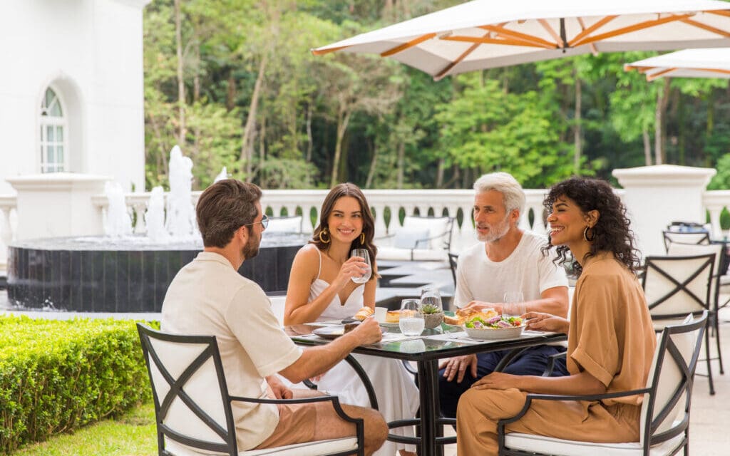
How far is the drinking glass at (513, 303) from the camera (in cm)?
379.7
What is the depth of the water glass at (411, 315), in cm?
362.5
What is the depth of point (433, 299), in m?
3.855
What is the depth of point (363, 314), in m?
4.115
